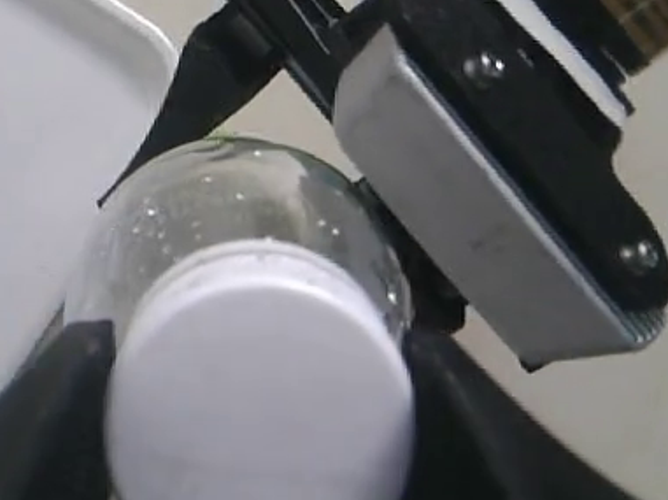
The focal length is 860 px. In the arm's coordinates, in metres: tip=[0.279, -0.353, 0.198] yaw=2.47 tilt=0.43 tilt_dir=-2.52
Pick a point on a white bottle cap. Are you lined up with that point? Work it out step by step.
White bottle cap: at (262, 428)
Going straight down, the gripper lands at: (191, 271)
Gap right in the picture ≈ -0.004 m
Gap up in the picture ≈ 0.000 m
Picture right, in the arm's axes = (cos(yaw), sin(yaw)) = (cos(2.47), sin(2.47)) = (-0.783, 0.622)
Picture up, in the arm's axes = (-sin(yaw), cos(yaw)) = (-0.622, -0.783)
Move = gap right * picture right + gap up * picture up = -0.004 * (-0.783, 0.622) + 0.000 * (-0.622, -0.783) = (0.003, -0.002) m
Goal = tip + move = (0.279, -0.353) + (0.003, -0.002) = (0.282, -0.355) m
Length of the move = sqrt(0.003^2 + (-0.002)^2) = 0.004 m
Lined up (within 0.02 m)? 0.004 < 0.02, so yes
